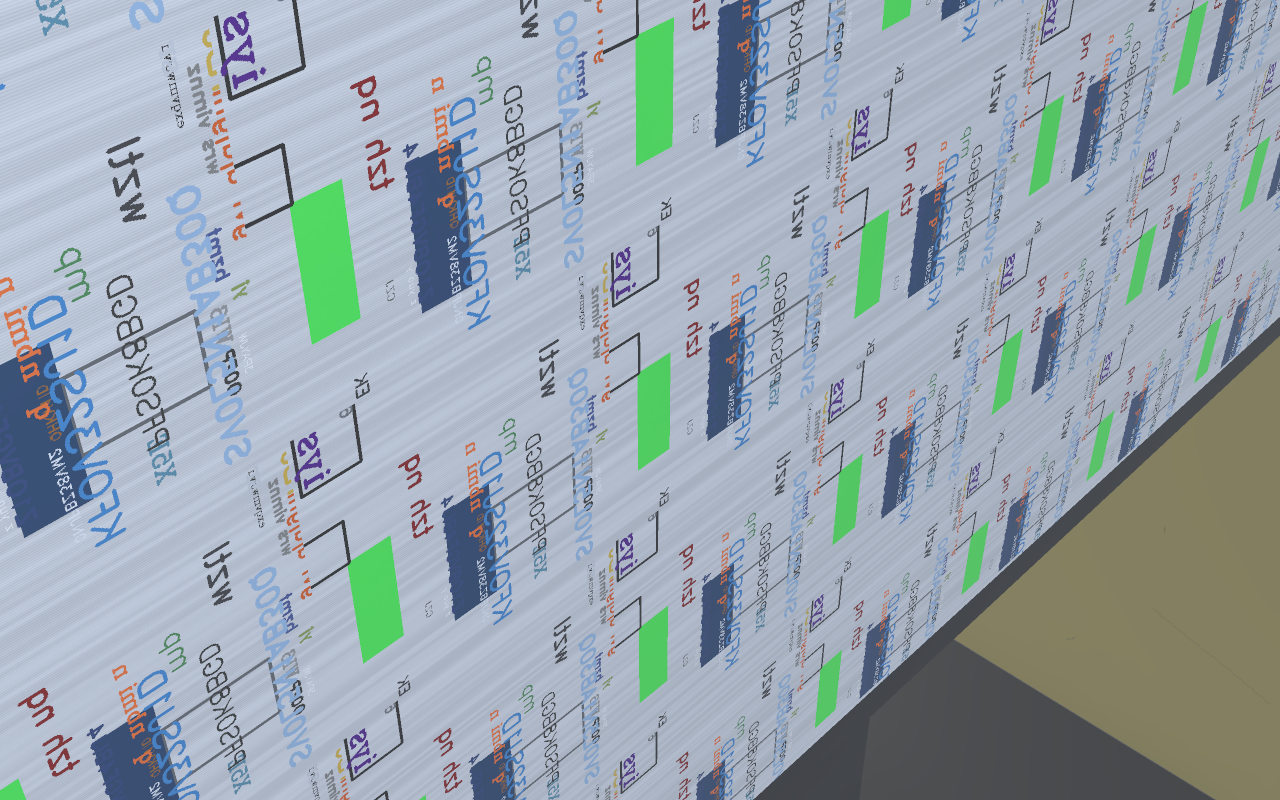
Say whether point (x=649, y=308) is located less than 10 cm from the camera that shot this. Reply YES or NO.
Answer: NO
Need the closer of point (x=1043, y=755) and point (x=620, y=454) to the camera.
Answer: Point (x=620, y=454)
Tell me how far into the scene point (x=579, y=269) sits, measured from the camera. Report lengths in centimeters.
Answer: Around 23.0 cm
Give me the depth of point (x=639, y=57). Report lengths in centimeters.
Answer: Around 21.9 cm
Check whether point (x=964, y=797) lies at a greater depth than point (x=184, y=239). Reply YES or NO.
Answer: YES
Estimate how far point (x=620, y=454) lies from point (x=649, y=308) in the physical scene. Report lengths in centimeters.
Answer: Around 2.5 cm
